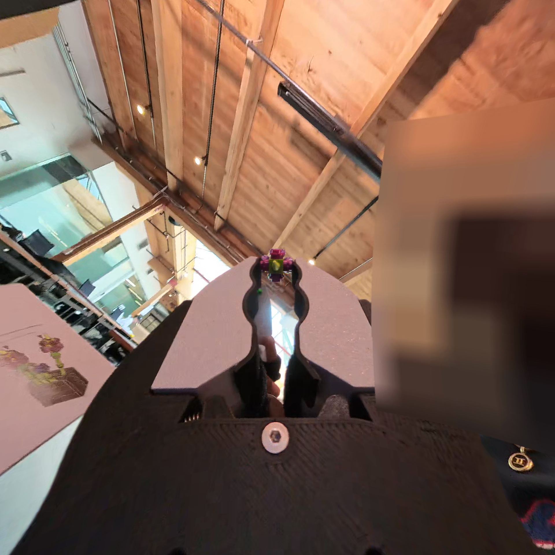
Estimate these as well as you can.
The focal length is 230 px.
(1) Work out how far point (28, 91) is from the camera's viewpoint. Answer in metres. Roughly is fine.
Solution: ~3.53 m
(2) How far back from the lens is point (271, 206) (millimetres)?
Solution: ~3810 mm
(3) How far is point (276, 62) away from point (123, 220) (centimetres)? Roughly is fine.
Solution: ~360 cm
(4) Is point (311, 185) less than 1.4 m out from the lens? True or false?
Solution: false
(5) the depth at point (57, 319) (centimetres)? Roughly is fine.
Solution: ~18 cm
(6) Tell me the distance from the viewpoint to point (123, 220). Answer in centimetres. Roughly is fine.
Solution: ~430 cm
